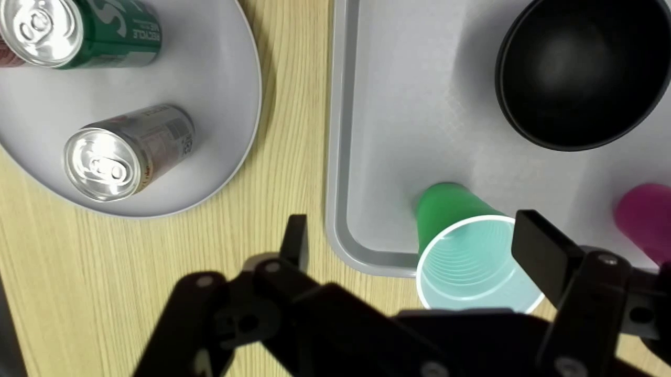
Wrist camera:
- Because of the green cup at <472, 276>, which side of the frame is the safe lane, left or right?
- Left
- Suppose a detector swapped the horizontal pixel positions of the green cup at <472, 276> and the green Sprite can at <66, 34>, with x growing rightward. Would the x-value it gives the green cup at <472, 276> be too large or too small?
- Too small
